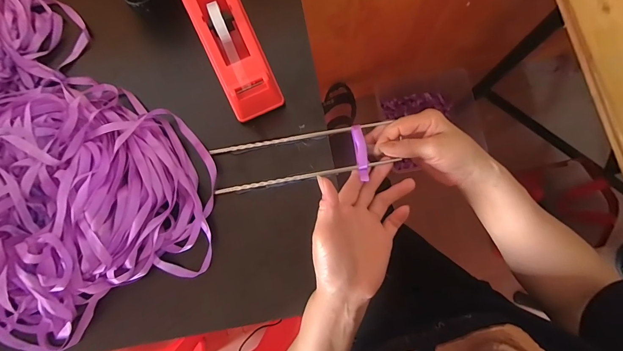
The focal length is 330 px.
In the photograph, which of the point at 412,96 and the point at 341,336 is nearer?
the point at 341,336

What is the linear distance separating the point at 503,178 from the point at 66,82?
0.540 m

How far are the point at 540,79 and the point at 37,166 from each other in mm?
1428

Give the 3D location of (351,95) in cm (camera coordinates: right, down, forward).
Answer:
(12.2, -24.6, 101.3)

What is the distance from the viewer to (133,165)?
14.34 inches

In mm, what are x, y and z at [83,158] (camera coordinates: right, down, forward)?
(-245, -18, 354)

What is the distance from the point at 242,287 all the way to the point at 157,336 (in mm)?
117

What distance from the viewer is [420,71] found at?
1.105 m

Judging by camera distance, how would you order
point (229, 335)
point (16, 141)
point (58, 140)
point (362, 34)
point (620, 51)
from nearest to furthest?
1. point (16, 141)
2. point (58, 140)
3. point (620, 51)
4. point (362, 34)
5. point (229, 335)

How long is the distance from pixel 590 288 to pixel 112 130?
1.792 ft

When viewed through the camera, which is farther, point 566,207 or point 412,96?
point 412,96

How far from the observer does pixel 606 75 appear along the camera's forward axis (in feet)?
1.389

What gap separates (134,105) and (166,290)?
0.225m

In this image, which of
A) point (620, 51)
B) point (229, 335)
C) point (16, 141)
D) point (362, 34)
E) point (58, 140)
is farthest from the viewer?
point (229, 335)

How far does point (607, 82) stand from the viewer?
0.421 m

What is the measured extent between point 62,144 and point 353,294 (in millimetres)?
357

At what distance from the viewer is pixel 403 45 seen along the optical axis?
3.064 feet

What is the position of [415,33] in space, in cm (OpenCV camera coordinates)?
(28.0, -38.2, 88.7)

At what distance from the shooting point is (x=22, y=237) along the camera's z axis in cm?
35.0

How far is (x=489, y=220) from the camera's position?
40.2cm

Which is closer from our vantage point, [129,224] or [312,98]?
[129,224]

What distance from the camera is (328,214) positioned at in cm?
31.9

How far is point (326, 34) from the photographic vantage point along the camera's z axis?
0.774 m
